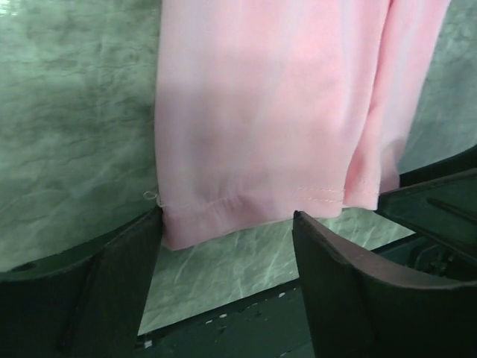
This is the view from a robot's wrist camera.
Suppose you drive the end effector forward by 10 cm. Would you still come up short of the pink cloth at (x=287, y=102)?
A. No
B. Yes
A. No
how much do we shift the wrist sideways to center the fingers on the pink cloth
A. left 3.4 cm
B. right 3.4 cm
B. right 3.4 cm
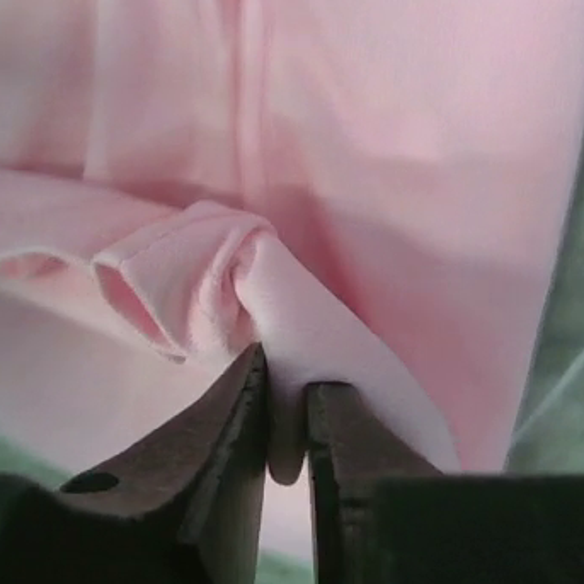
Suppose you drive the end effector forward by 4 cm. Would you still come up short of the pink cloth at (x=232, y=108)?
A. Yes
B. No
A. Yes
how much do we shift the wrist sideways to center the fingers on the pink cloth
left 1.6 cm
